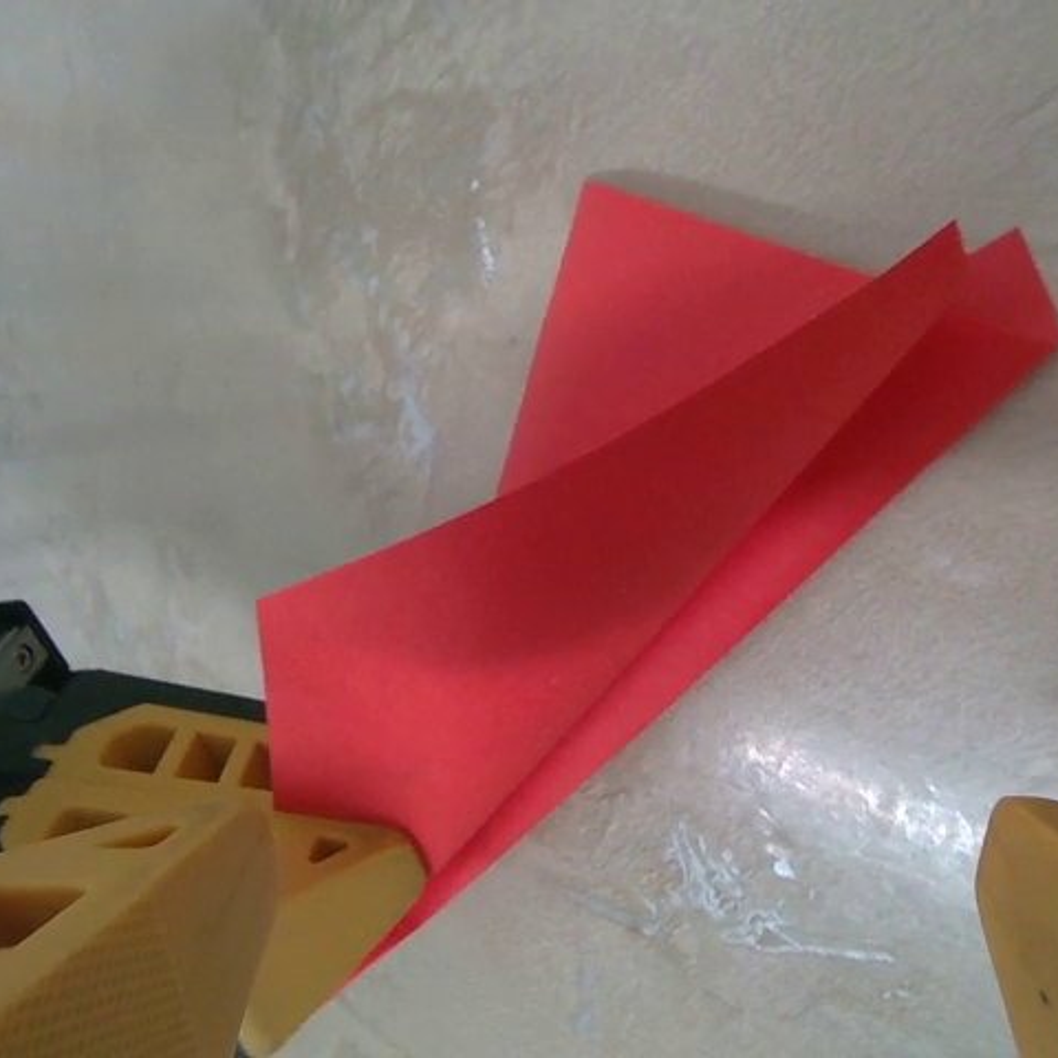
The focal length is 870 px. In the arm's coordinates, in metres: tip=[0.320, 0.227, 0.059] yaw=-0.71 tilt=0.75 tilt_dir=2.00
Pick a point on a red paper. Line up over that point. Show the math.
Red paper: pixel (481, 638)
Going straight down, the gripper lands at: (836, 706)
Offset right in the image ≈ -0.030 m
Offset up in the image ≈ 0.015 m
Image right, in the arm's axes = (cos(yaw), sin(yaw)) = (cos(-0.71), sin(-0.71)) = (0.758, -0.652)
Image up, in the arm's axes = (-sin(yaw), cos(yaw)) = (0.652, 0.758)
Move = offset right · image right + offset up · image up = -0.030 · (0.758, -0.652) + 0.015 · (0.652, 0.758) = (-0.013, 0.031) m
Goal = tip + move = (0.320, 0.227) + (-0.013, 0.031) = (0.307, 0.258) m
Length of the move = √((-0.013)² + 0.031²) = 0.034 m
Lined up already (within 0.02 m)? 0.034 ≥ 0.02, so no
